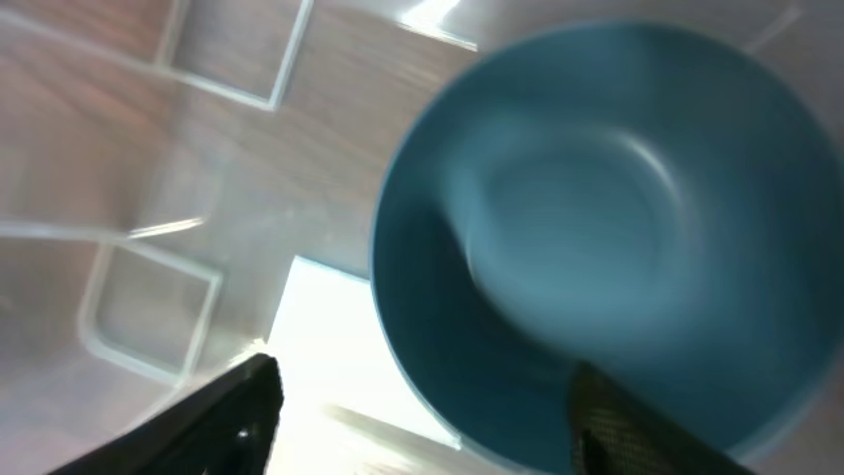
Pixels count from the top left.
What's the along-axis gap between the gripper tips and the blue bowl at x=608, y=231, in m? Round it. Estimated 0.14 meters.
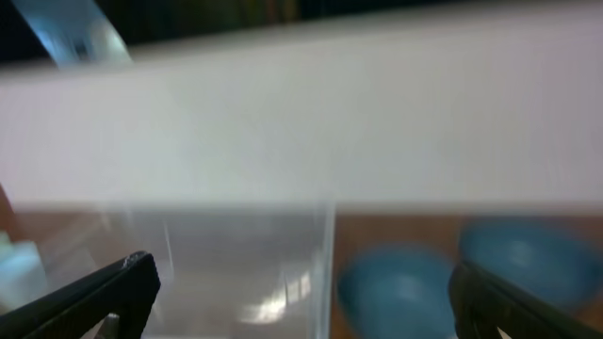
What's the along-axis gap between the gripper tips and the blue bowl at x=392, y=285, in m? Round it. Estimated 0.27 meters.
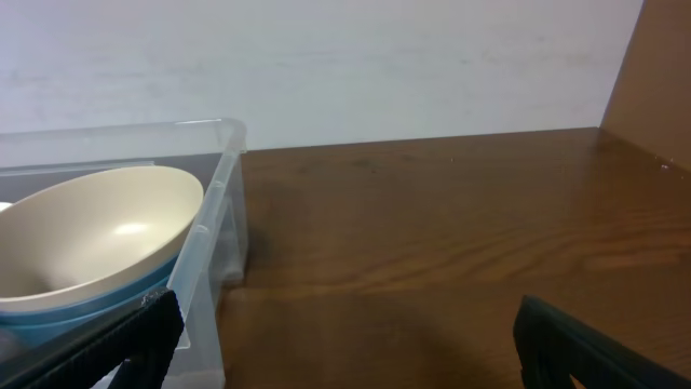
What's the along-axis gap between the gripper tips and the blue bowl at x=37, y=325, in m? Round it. Estimated 0.08 meters.
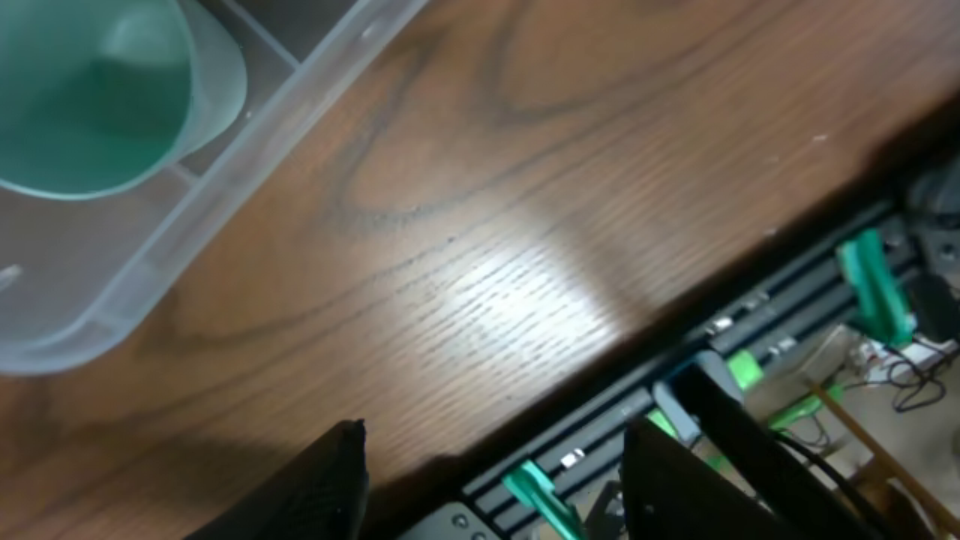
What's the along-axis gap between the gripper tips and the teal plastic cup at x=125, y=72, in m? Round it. Estimated 0.16 meters.
